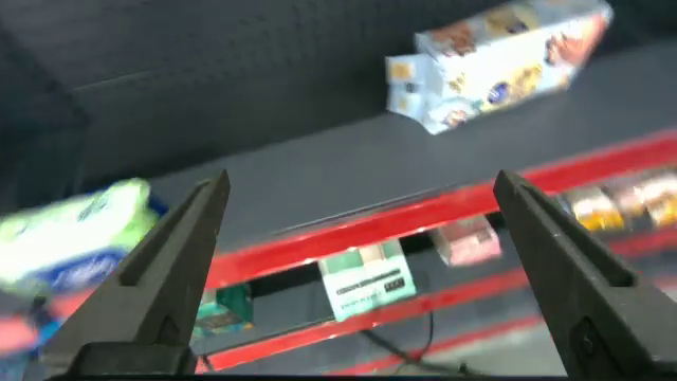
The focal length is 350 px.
[request] Depth comparison between the spot at pixel (195, 100) and the spot at pixel (84, 245): which is farther?
[reply] The spot at pixel (195, 100), I'd say.
[request] Now determine: the spot at pixel (129, 68) or the spot at pixel (219, 333), which is farther from the camera?
[reply] The spot at pixel (219, 333) is more distant.
[request] What's the as-the-crow-flies distance from the spot at pixel (219, 333) to the spot at pixel (624, 205), in cm?
[reply] About 90.1 cm apart.
[request] nearer the camera? the spot at pixel (62, 25) or the spot at pixel (487, 238)
[reply] Closer: the spot at pixel (62, 25)
